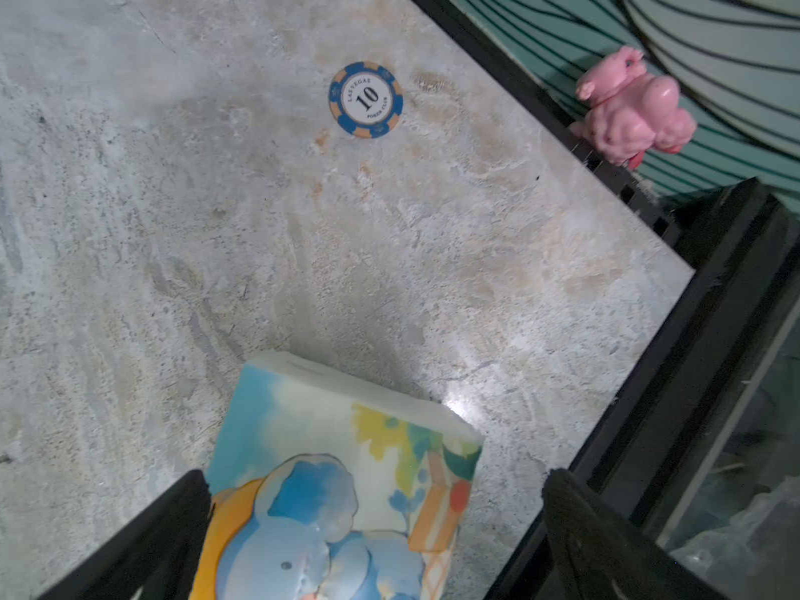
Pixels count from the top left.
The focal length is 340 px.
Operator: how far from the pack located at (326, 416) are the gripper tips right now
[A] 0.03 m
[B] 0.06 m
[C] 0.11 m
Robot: A
